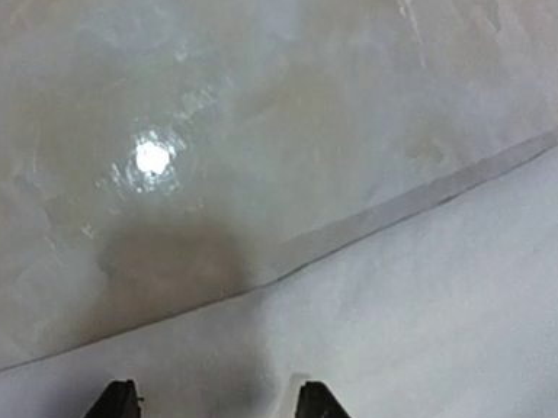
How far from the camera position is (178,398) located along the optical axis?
115 mm

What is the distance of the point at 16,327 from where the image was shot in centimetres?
10.7

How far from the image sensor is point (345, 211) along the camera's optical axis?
0.13m

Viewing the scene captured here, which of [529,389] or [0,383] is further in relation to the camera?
[529,389]

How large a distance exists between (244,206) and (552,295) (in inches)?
4.02

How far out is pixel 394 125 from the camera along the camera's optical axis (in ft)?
0.43

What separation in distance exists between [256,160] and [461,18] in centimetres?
8.0

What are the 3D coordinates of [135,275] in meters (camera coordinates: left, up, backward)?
(0.034, -0.016, -0.115)

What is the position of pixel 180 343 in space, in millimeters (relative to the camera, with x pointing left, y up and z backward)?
(23, -33, -116)

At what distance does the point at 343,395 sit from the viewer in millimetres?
124

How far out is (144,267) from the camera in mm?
115

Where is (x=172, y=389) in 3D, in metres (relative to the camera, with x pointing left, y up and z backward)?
(0.025, -0.045, -0.115)

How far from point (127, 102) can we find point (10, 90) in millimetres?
31

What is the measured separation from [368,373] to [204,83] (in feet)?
0.28

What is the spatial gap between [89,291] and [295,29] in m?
0.09

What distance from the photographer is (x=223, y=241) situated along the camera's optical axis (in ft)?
0.39

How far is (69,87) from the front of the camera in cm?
11.2

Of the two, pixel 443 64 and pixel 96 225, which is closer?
pixel 96 225

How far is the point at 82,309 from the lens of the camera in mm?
111

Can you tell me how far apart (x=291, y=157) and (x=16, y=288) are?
0.250 feet

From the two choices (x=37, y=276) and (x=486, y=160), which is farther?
(x=486, y=160)
